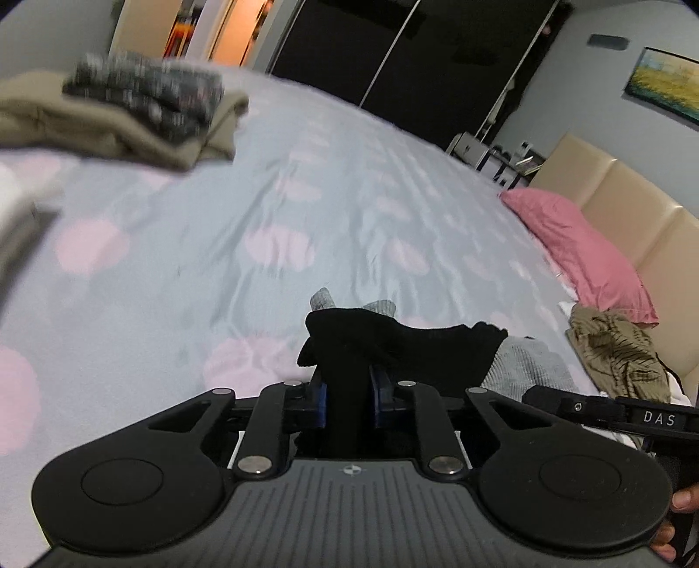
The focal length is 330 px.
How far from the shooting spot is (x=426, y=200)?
0.686 m

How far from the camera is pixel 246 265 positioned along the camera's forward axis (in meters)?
0.275

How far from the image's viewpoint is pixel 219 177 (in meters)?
0.361

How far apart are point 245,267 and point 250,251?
0.023 meters

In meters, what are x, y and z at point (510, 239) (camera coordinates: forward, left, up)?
(0.822, -0.446, 0.144)

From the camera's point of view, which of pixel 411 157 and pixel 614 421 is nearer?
pixel 614 421

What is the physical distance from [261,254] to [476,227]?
0.583 meters

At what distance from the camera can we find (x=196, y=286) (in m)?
0.234

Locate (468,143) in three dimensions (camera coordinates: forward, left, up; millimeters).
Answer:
(1876, -767, 969)

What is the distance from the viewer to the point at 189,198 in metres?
0.305

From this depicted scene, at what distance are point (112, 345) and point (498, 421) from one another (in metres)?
0.214

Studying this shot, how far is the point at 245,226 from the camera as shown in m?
0.314

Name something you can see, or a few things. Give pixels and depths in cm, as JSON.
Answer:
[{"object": "pink-dotted grey bed", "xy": [306, 206], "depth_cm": 40.6}]

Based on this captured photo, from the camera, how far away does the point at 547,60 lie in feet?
5.760

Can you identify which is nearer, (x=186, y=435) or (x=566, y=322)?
(x=186, y=435)

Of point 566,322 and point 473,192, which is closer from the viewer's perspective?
point 566,322

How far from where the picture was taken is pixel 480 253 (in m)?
0.596

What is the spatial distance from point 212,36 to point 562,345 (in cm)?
393.5
